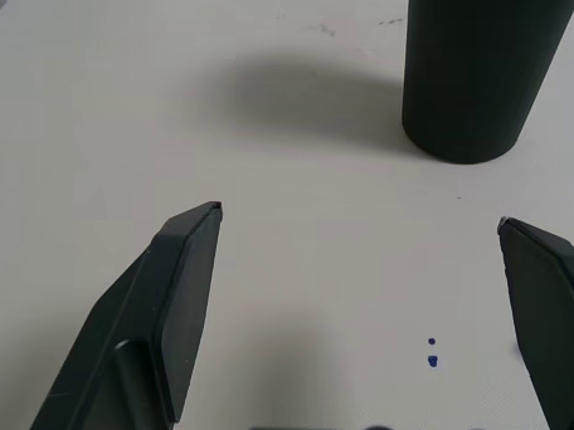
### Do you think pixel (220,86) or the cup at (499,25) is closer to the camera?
the cup at (499,25)

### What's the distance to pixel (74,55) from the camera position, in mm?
360 millimetres

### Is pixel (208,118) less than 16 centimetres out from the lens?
nope

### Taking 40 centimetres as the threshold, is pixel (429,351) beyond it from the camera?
nope

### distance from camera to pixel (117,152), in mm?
280 millimetres

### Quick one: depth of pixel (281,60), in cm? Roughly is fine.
34 centimetres

